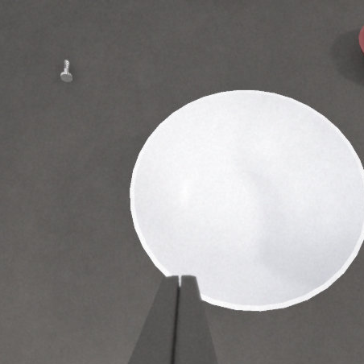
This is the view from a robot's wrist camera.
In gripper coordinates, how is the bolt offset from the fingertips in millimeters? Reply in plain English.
Approximately 139 millimetres to the left, 32 millimetres up and 269 millimetres forward.
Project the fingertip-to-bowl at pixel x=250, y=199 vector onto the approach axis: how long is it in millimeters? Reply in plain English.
The bowl at pixel x=250, y=199 is 145 millimetres ahead.
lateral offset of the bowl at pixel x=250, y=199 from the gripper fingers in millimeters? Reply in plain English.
Best guess: 52 millimetres to the right.
